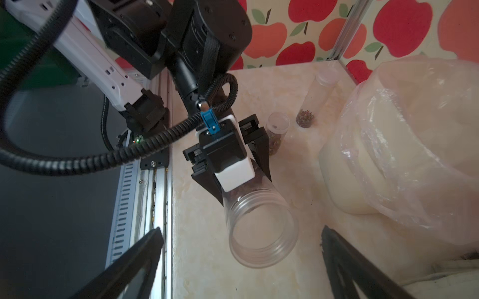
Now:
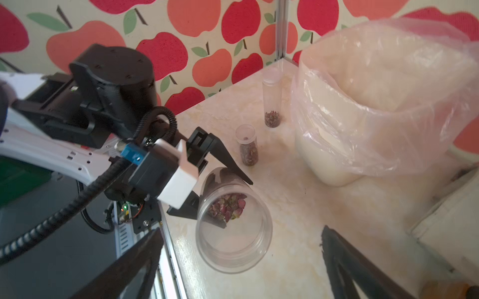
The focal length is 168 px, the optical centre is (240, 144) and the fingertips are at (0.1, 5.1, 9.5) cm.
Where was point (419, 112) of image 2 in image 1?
out of view
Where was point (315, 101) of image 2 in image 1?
[374, 123]
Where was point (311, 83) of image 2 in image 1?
[380, 103]
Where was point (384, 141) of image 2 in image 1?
[435, 198]
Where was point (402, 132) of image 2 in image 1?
[463, 198]
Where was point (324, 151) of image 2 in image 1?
[355, 176]
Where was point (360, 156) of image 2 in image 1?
[399, 200]
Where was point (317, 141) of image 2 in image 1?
[354, 164]
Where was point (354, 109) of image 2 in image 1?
[419, 152]
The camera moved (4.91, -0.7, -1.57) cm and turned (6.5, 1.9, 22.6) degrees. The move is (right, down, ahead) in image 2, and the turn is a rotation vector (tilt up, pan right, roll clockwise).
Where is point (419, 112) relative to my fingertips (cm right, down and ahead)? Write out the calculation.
In image 1: out of view, so can't triangulate
Depth by eye: about 21.1 cm
Right of the camera: about 22.5 cm
Down from the camera: about -3.7 cm
Offset = (right, down, depth) - fingertips = (22.5, -3.7, 21.1) - (0.1, 5.1, 9.5) = (22.4, -8.8, 11.6) cm
Between the fingers? no
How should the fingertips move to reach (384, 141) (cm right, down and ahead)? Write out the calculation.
In image 1: (435, 198)
Lens distortion: small
Without the rotation = (435, 198) rotated by (-6.5, -1.9, -22.6) degrees = (435, 139)
Disparity in x = 435 - 384 = 51 px
Pixels from centre = 435 - 240 = 195 px
Depth = (focal length * move right - pixels from centre * move ahead) / disparity = (168 * 4.91 - 195 * (-1.57)) / 51 = (824.88 - (-306.15)) / 51 = 1131.03 / 51 = 22.2 cm
Right of the camera = (x - centre x) * depth / focal length = (384 - 240) * 22.2 / 168 = 19.0 cm
Down from the camera = (y - centre y) * depth / focal length = (141 - 144) * 22.2 / 168 = -0.4 cm
Offset = (right, down, depth) - fingertips = (19.0, -0.4, 22.2) - (0.1, 5.1, 9.5) = (18.9, -5.5, 12.7) cm
Between the fingers? no
